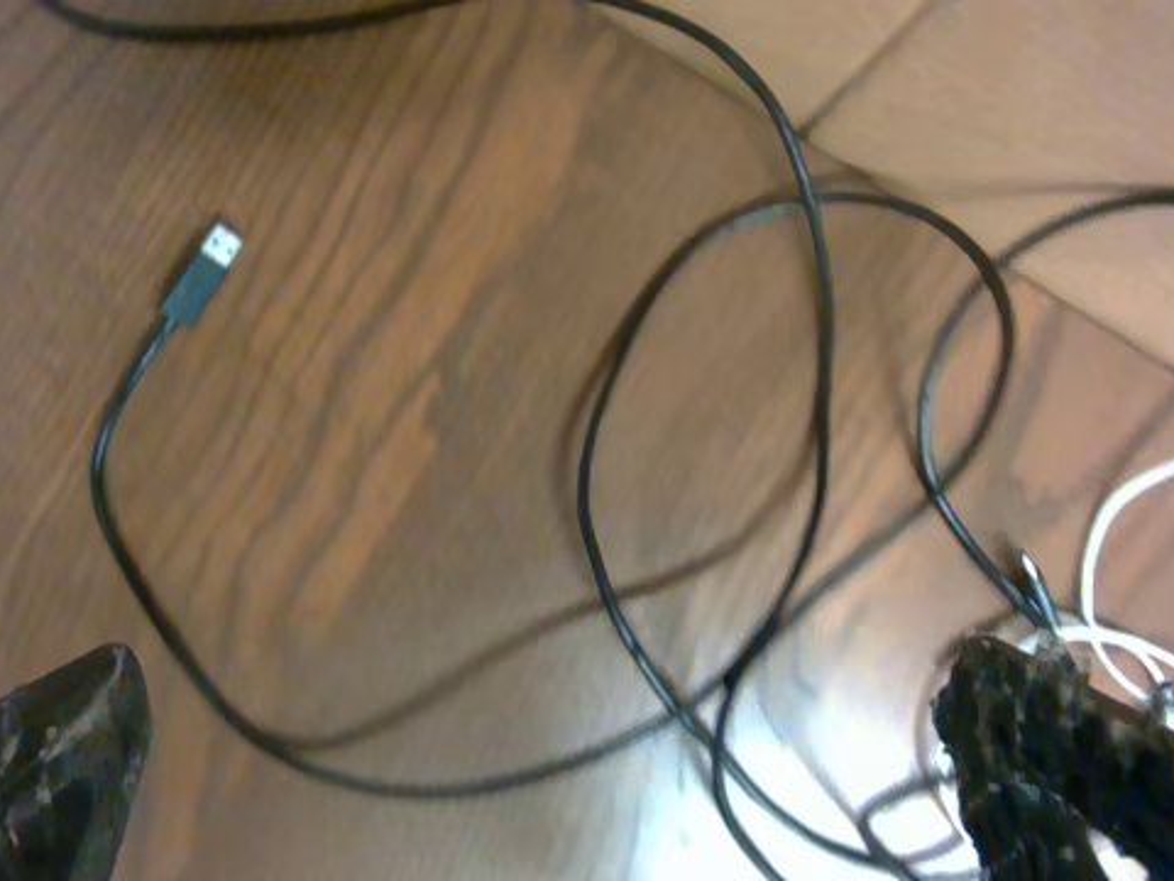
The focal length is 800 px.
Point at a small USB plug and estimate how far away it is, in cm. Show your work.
Pixel: (204, 277)
Opposite edges: (172, 324), (232, 231)
Span in pixels = sqrt((232 - 172)**2 + (324 - 231)**2) = 111 px
Actual span ~ 4.3 cm
Depth = focal length * actual span / span in pixels = 800 * 4.3 / 111 = 31.0 cm
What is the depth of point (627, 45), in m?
0.32
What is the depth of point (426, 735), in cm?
31.2
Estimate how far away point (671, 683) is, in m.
0.31
